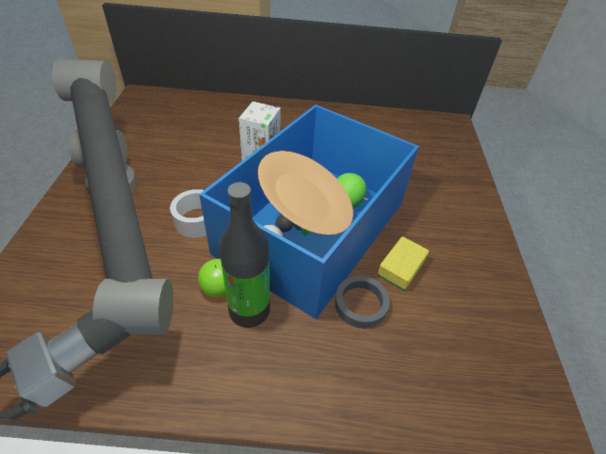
| the bottle seen at column 245, row 262 depth estimate | 0.613 m |
| estimated 3D distance, the bottle seen at column 245, row 262 to the plate seen at column 305, row 192 | 0.244 m |
| closest between the spot at column 366, row 175 and the sponge seen at column 402, row 263 | The sponge seen at column 402, row 263 |
| measured distance the spot at column 303, row 127 to the spot at column 366, row 175 | 0.188 m |
| farther from lens, the plate seen at column 305, row 192 or the spot at column 146, row 295 | The plate seen at column 305, row 192 |
| the spot at column 303, row 127 distance to camera | 0.942 m |
